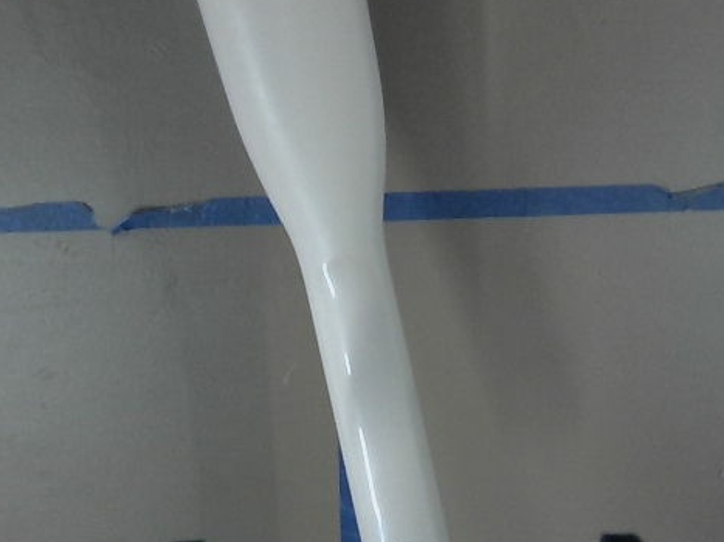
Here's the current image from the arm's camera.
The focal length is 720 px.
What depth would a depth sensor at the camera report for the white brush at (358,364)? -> 186 millimetres
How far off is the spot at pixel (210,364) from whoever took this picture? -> 259 millimetres
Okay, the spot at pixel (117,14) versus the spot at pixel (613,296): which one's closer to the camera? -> the spot at pixel (117,14)
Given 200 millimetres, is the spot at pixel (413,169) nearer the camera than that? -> no
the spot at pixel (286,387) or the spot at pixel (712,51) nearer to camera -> the spot at pixel (712,51)
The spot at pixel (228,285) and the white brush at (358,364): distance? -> 79 millimetres
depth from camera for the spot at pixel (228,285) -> 248 millimetres
